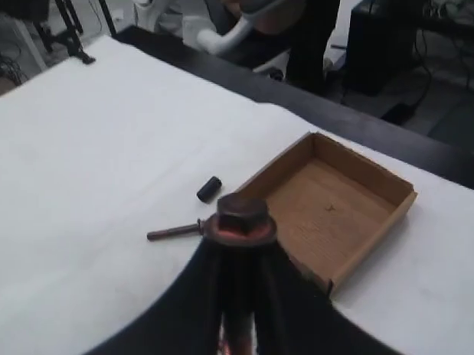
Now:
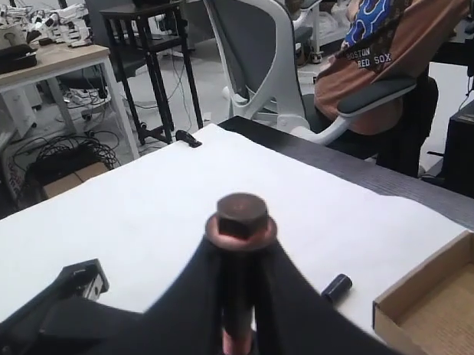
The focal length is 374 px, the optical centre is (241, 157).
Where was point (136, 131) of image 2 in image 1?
[40, 37]
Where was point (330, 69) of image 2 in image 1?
out of view
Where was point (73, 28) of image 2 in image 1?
out of view
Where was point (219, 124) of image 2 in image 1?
[114, 35]
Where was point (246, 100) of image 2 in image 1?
[149, 1]
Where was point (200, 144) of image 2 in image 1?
[93, 60]
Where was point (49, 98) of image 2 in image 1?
out of view
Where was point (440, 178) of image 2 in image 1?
[343, 71]
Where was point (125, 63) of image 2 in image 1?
out of view
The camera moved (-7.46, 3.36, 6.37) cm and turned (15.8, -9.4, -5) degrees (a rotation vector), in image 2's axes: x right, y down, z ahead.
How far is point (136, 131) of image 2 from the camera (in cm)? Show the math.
Match in image 1: (40, 37)
Lens distortion: small
Without the rotation = (40, 37) rotated by (-15.8, 9.4, 5) degrees = (127, 136)
Parallax in x = 127 - 136 = -9 px, too small to triangulate
Estimated depth ~ 244.4 cm
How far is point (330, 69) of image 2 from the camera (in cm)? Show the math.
Match in image 1: out of view, so can't triangulate
Estimated depth ~ 127.5 cm
